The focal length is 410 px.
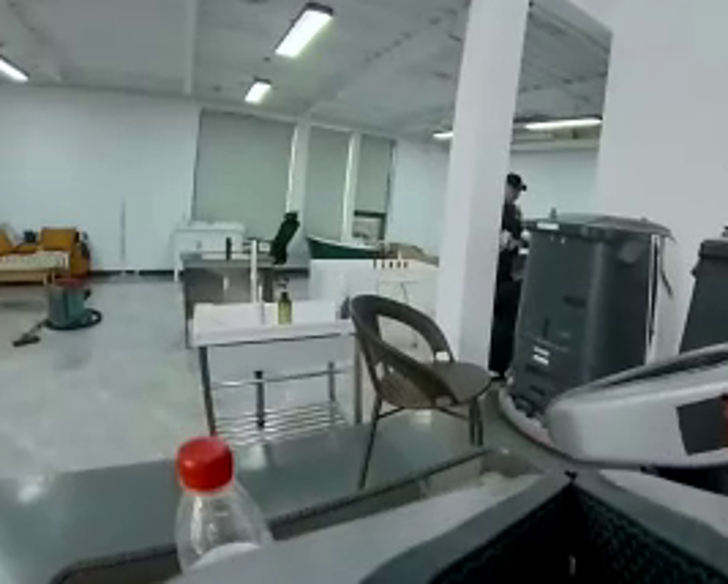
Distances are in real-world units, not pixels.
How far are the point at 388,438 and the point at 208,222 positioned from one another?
5.090 meters

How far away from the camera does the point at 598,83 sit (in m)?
3.229

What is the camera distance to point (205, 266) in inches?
140.95

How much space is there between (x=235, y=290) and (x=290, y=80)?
8.809ft

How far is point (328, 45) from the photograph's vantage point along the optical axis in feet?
12.095

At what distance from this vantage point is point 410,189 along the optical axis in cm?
560.8

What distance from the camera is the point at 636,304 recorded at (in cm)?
137.7

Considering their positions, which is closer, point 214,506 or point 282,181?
point 214,506

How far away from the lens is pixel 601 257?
1317 mm

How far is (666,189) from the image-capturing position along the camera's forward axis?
1.667m

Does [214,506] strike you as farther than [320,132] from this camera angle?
No

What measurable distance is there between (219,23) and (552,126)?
11.571ft

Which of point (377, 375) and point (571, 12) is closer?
point (377, 375)

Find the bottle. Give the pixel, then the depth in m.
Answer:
(214,511), 0.238 m

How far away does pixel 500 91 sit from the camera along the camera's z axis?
175.2cm

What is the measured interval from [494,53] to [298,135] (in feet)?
14.939

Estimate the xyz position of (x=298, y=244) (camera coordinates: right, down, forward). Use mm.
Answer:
(-948, -675, 6347)

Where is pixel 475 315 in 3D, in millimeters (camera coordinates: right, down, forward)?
(518, 114, 1942)
